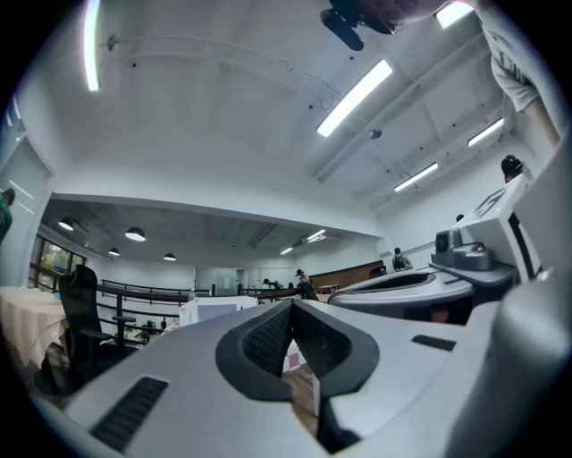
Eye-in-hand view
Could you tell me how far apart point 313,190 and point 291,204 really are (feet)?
2.6

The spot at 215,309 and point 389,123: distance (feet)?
12.2

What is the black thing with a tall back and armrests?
It is an office chair.

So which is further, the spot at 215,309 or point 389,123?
point 389,123

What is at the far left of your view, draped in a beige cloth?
It looks like a table covered with a tablecloth.

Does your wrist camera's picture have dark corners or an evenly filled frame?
Dark, rounded corners.

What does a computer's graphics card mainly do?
It processes and renders the images shown on the display.

